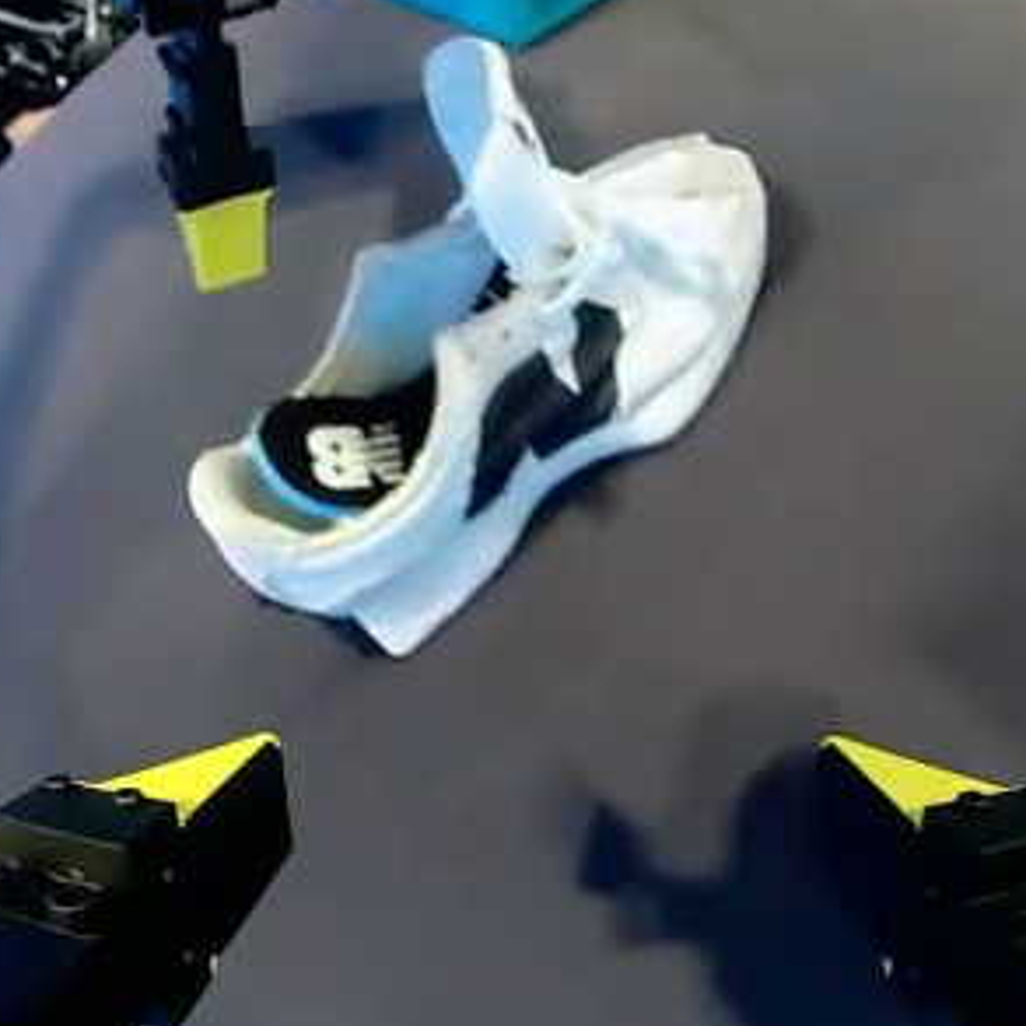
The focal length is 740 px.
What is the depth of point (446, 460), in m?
0.258
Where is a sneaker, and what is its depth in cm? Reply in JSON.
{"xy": [523, 341], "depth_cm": 25.9}
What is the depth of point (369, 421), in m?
0.293
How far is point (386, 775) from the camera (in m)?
0.308
